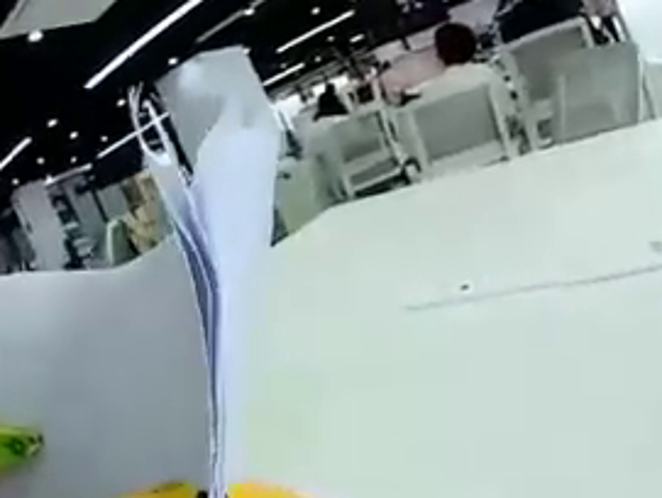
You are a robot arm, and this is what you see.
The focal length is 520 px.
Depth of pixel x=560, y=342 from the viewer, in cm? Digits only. 34.8
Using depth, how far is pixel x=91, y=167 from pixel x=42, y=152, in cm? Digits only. 55.2
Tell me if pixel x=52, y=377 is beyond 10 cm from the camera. yes
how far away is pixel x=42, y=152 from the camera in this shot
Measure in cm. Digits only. 453.1
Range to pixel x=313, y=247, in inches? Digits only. 36.4
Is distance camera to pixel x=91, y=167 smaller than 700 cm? yes
